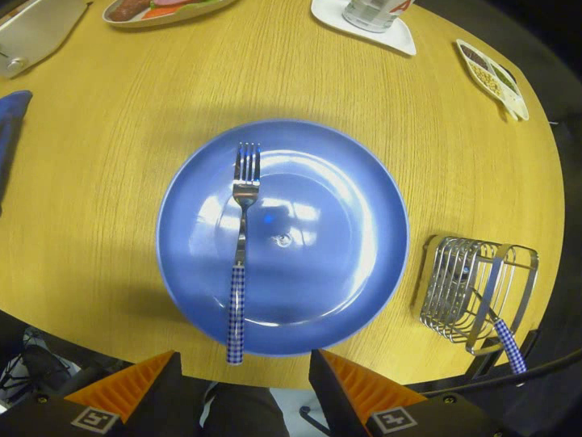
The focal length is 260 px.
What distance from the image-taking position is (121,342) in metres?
0.20

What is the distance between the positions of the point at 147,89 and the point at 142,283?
8.74 inches

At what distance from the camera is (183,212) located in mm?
195

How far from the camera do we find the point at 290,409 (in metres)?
0.97

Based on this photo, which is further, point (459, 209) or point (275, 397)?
point (275, 397)

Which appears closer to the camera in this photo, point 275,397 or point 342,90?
point 342,90

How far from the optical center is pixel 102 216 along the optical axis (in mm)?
201

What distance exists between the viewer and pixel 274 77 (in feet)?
0.75

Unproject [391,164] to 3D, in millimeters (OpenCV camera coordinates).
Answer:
(100, -63, 244)

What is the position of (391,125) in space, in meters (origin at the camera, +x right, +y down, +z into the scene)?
(0.106, -0.112, 0.245)

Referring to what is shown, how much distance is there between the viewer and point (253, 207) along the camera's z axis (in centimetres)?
21.5

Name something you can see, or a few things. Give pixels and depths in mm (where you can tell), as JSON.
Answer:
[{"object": "small divided tray", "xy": [492, 78]}, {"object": "wire cutlery holder", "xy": [466, 288]}, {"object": "fork", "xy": [240, 253], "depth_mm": 203}, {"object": "checked handle", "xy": [509, 345]}, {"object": "white coaster", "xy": [329, 11]}, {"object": "blue plate", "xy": [325, 276], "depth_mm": 223}]

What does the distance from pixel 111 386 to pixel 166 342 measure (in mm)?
150

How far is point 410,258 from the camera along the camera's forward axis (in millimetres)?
245

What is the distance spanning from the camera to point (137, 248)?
0.674 ft

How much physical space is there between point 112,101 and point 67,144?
0.07 meters

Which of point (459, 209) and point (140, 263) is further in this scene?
point (459, 209)

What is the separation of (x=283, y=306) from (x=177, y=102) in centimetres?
23.8
